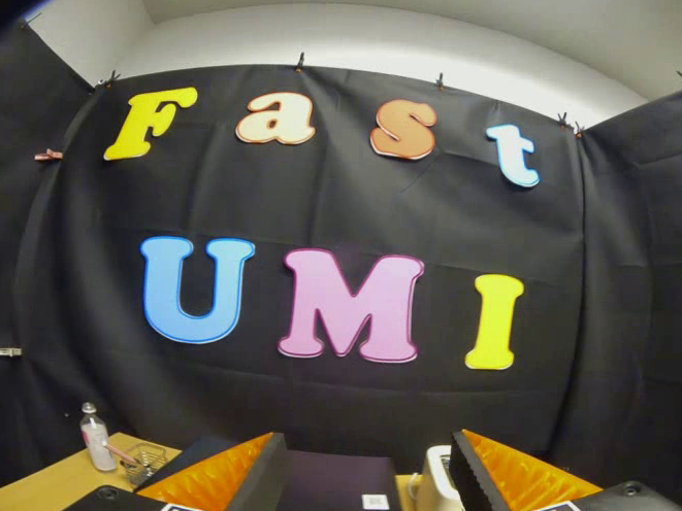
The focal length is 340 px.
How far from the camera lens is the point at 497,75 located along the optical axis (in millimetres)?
1146

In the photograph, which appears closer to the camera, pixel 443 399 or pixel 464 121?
pixel 443 399

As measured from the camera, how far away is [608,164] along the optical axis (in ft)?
3.03

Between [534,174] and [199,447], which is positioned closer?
[199,447]

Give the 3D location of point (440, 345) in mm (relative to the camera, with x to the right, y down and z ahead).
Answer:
(262, 271, 838)

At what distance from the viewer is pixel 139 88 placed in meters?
0.96

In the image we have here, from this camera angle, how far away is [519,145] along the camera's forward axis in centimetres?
102.1

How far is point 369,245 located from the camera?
2.913ft

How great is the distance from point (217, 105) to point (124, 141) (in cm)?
34.3

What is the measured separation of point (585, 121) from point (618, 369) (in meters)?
1.23

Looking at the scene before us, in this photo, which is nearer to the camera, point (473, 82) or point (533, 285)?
point (533, 285)

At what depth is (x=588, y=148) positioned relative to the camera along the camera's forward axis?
1.02m

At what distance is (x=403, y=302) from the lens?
0.86m

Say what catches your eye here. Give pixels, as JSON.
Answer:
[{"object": "table", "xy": [30, 494]}]

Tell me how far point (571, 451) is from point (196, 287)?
51.52 inches

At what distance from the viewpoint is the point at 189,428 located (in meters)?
0.74

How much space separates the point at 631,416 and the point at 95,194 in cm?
185.0

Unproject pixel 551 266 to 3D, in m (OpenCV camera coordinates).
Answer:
(0.664, 0.019, 0.926)
